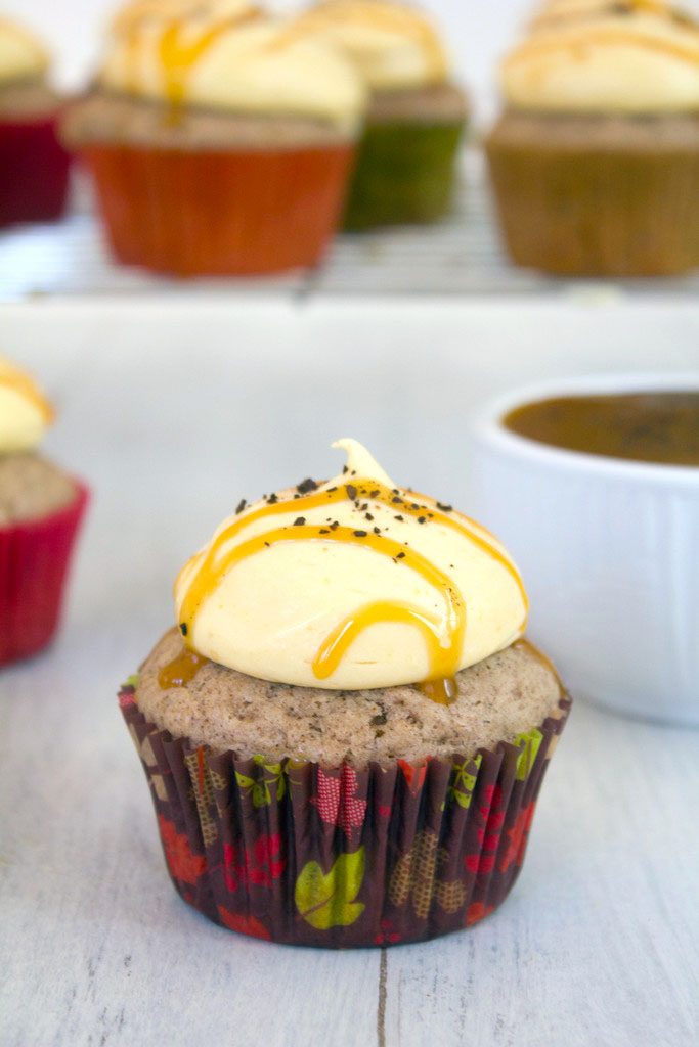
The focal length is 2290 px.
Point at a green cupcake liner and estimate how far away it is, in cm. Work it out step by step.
Pixel: (403, 174)
Edges: (347, 229), (463, 121)
Apparent size = sqrt((463 - 347)^2 + (229 - 121)^2) = 158 px
Physical size ≈ 4.6 cm
Distance = focal length * physical size / apparent size = 2290 * 4.6 / 158 = 66.7 cm
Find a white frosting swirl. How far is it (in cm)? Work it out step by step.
Pixel: (351, 587)
Edges: (175, 587), (521, 584)
Apparent size = sqrt((521 - 175)^2 + (587 - 584)^2) = 346 px
Physical size ≈ 5.4 cm
Distance = focal length * physical size / apparent size = 2290 * 5.4 / 346 = 35.7 cm
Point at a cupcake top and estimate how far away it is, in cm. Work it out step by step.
Pixel: (344, 711)
Edges: (139, 708), (558, 714)
Apparent size = sqrt((558 - 139)^2 + (714 - 708)^2) = 419 px
Physical size ≈ 6.5 cm
Distance = focal length * physical size / apparent size = 2290 * 6.5 / 419 = 35.5 cm
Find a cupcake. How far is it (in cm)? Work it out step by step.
Pixel: (346, 716)
Edges: (334, 947), (362, 448)
Apparent size = sqrt((362 - 334)^2 + (947 - 448)^2) = 500 px
Physical size ≈ 7.8 cm
Distance = focal length * physical size / apparent size = 2290 * 7.8 / 500 = 35.7 cm
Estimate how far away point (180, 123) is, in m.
0.52
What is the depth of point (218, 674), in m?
0.36
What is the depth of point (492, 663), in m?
0.37
